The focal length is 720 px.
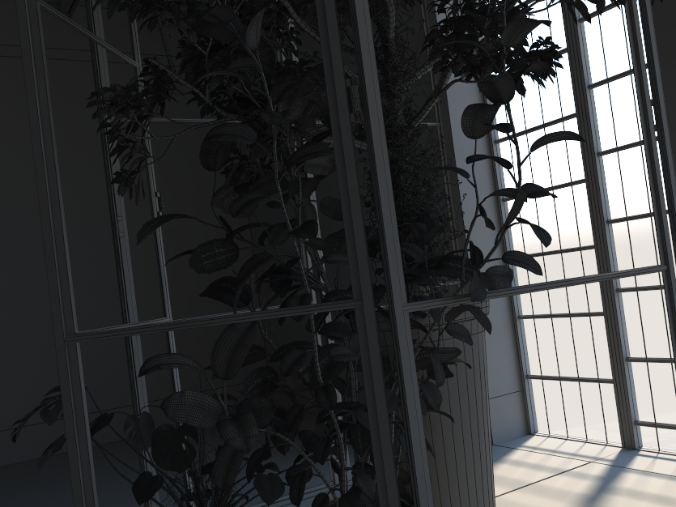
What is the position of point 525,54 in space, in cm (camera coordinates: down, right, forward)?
(-69, 65, 248)

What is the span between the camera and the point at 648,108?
233 centimetres

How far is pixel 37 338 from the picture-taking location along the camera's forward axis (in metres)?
6.77

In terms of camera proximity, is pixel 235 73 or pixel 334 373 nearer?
pixel 235 73

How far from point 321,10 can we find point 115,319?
19.4ft

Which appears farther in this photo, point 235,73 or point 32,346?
point 32,346

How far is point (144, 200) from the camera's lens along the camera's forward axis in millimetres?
7413

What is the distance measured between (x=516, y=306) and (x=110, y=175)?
9.42 ft

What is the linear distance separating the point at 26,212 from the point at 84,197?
0.55 meters

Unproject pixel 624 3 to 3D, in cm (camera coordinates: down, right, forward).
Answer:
(-75, 87, 215)

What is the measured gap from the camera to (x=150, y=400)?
7.23 meters

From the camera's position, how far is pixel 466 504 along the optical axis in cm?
274

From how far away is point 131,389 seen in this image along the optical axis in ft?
12.3

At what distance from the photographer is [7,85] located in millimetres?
6872

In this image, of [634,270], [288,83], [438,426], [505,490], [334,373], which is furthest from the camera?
[505,490]

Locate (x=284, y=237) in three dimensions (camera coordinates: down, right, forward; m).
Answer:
(-0.05, -0.16, 2.12)

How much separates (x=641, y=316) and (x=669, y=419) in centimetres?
62

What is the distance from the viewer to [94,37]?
274 cm

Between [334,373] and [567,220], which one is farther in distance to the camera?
[567,220]

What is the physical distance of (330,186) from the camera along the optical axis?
253 inches

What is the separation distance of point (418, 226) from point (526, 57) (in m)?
0.65

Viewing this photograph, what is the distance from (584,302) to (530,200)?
2.62 ft

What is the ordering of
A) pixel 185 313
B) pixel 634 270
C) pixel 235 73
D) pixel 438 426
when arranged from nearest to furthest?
pixel 235 73 → pixel 634 270 → pixel 438 426 → pixel 185 313
